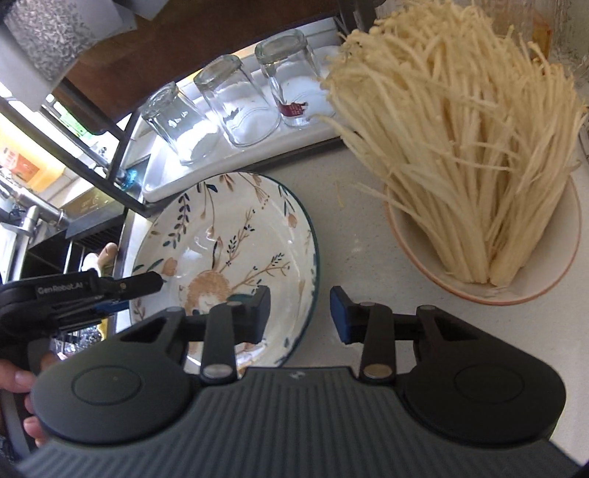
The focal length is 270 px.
[request] What's the 3D distance the spot at (136, 236) to the spot at (490, 316)?
[reply] 36 centimeters
[request] Where along the depth axis is the spot at (302, 346), counting from the camera?
[reply] 17 centimeters
[request] Is the spot at (136, 236) in excess of 40 centimeters from the lens?
[reply] No
[request] Checking: how far is the spot at (510, 177) from the spot at (419, 191)?
[reply] 5 centimeters
